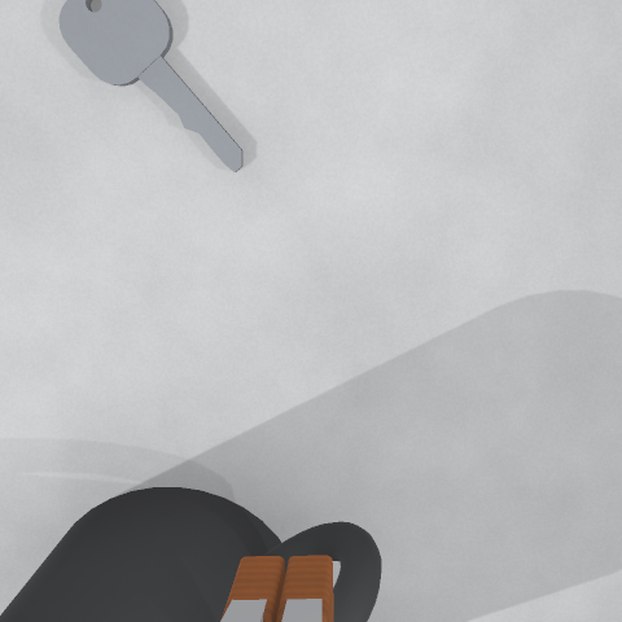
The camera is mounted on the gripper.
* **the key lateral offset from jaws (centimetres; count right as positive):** -4.4
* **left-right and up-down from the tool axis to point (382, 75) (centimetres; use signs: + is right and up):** [1.8, 9.7]
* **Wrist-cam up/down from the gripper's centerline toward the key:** up
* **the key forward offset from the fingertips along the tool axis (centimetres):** 7.4
